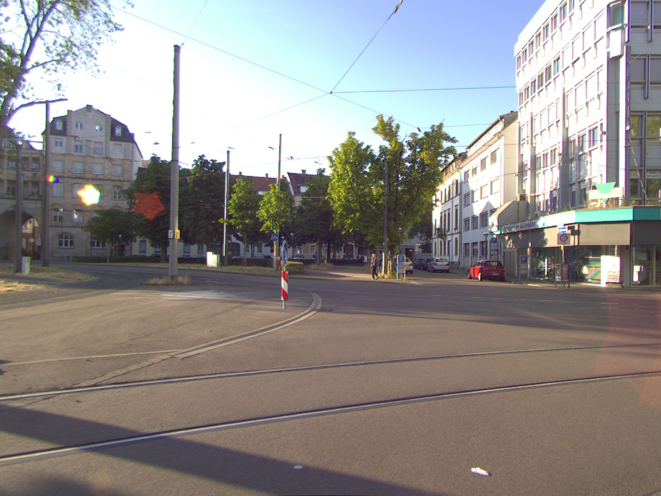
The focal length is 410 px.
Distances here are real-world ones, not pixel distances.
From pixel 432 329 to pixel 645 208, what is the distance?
1817 cm

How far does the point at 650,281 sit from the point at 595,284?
346 centimetres

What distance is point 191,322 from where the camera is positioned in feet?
25.8

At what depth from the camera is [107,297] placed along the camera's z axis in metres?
12.4

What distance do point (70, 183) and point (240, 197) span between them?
45.8 metres

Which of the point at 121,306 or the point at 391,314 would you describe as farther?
the point at 121,306

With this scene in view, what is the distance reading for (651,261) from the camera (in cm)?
2562

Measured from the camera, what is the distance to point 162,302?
10.8 metres

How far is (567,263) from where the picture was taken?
27246mm

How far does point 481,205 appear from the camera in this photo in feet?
140

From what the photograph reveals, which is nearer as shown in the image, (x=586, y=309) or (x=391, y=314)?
(x=391, y=314)

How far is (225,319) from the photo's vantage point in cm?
834

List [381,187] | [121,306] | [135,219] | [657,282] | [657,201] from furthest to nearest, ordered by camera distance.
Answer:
[135,219], [381,187], [657,282], [657,201], [121,306]

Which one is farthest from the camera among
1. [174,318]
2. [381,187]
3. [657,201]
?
[381,187]

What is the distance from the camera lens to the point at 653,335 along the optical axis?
774cm

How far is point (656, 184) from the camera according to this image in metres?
22.6

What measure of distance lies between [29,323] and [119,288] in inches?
345

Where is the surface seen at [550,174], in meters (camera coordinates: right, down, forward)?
(15.94, -5.14, 29.62)

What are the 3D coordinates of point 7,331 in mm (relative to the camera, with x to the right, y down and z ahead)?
(-5488, 1370, 6886)

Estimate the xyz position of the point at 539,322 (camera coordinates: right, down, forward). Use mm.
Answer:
(4518, 1548, 8799)

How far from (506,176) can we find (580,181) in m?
12.0

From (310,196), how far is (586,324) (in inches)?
1368

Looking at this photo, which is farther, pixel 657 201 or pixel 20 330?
pixel 657 201
